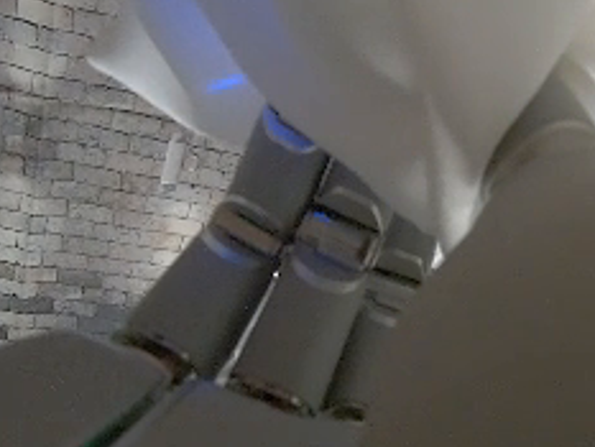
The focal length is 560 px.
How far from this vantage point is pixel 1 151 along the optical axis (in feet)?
1.719

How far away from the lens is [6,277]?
0.581 meters

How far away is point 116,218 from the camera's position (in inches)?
23.27

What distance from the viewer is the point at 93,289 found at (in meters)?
0.624

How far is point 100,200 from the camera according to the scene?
22.68 inches

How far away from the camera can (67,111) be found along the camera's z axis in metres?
0.524

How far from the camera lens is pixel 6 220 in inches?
21.81
